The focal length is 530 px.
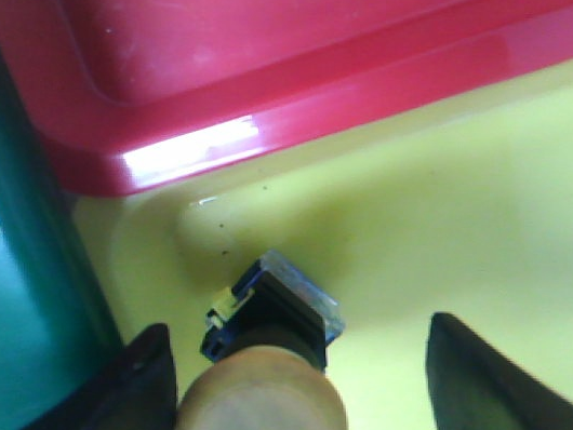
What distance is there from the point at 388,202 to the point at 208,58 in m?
0.076

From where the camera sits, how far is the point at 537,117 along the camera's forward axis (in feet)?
0.576

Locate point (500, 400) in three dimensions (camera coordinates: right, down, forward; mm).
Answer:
(32, 28, 80)

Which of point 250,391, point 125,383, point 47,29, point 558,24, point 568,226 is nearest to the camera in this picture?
point 125,383

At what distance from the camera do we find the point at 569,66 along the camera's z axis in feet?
0.557

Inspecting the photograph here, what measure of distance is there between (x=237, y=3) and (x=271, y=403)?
0.393 ft

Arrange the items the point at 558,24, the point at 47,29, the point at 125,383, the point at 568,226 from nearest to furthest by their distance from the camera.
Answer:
the point at 125,383 < the point at 558,24 < the point at 47,29 < the point at 568,226

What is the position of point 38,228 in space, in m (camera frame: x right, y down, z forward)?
(-0.054, 0.003, 0.118)

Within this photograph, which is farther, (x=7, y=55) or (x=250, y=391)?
(x=7, y=55)

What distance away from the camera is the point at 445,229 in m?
0.185

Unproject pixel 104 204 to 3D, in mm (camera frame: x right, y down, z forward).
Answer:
(-52, -3, 154)

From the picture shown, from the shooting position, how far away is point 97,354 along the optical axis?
0.414ft

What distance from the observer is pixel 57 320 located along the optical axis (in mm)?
121

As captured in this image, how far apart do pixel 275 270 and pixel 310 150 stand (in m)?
0.041

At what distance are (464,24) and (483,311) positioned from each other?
10.0 cm

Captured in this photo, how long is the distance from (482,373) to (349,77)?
88mm

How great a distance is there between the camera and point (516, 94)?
0.173 m

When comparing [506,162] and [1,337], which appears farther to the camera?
[506,162]

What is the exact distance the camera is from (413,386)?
0.198 m

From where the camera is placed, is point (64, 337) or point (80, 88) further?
point (80, 88)

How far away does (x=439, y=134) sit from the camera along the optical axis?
176mm

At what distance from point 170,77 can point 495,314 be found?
5.50 inches

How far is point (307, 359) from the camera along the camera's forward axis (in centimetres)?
13.2
